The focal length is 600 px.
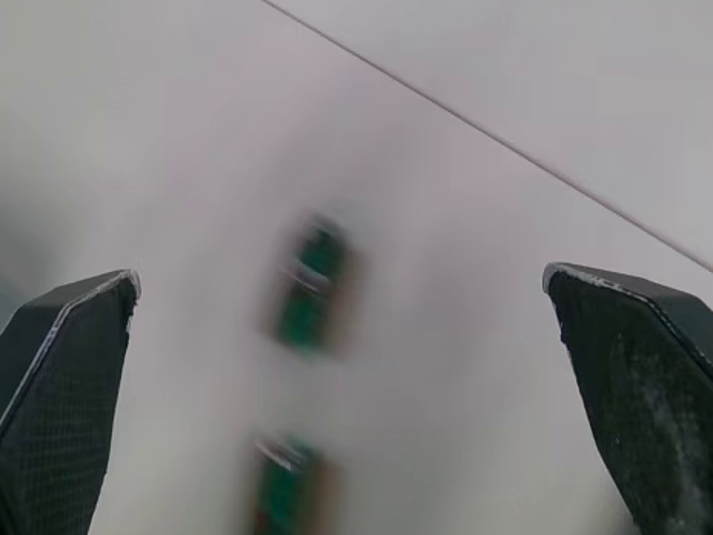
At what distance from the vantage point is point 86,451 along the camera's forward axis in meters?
0.07

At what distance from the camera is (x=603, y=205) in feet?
0.76

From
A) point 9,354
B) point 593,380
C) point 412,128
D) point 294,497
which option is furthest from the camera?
point 412,128

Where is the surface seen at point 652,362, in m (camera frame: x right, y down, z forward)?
(0.036, 0.011, 0.076)

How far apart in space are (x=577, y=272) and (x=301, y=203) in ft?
0.48

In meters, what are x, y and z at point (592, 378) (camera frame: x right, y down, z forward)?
(0.034, 0.016, 0.092)

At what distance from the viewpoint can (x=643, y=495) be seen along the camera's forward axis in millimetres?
79

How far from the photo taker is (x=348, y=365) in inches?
8.06

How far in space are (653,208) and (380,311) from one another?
0.11 m

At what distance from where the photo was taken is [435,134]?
0.800 feet

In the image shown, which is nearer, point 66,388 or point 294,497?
point 66,388

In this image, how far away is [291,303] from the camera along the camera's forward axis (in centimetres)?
21.4

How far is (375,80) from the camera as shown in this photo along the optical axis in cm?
25.5

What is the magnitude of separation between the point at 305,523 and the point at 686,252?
0.16 metres

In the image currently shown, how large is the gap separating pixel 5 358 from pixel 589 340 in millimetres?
79

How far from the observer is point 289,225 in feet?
0.74

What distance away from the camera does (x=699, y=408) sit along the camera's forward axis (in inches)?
2.70

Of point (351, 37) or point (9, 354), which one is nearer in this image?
point (9, 354)

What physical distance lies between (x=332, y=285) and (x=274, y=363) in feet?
0.11

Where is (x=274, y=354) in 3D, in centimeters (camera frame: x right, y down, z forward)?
(-2.9, 3.0, 20.7)

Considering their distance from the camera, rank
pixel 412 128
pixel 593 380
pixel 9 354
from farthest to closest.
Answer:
1. pixel 412 128
2. pixel 593 380
3. pixel 9 354

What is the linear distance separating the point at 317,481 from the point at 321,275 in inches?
2.75
